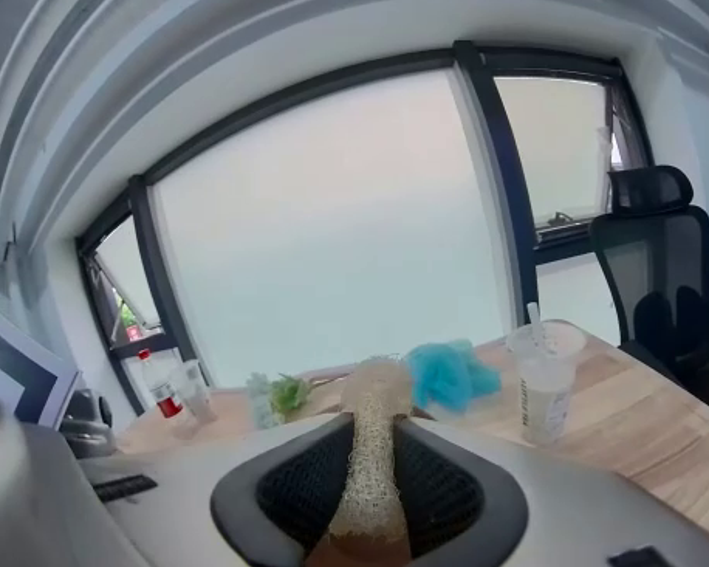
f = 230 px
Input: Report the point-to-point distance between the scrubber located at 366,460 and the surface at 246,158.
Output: 112.9 centimeters
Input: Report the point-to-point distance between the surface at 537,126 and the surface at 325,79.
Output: 93.6 centimeters
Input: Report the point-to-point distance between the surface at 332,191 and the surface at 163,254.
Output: 95.1 centimeters
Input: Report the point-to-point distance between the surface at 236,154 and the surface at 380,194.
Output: 66.3 centimeters
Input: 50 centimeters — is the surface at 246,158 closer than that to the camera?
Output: No
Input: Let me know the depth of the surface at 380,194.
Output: 85.4 centimeters
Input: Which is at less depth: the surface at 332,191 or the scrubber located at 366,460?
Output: The scrubber located at 366,460
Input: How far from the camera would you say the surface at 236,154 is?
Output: 91.3 centimeters
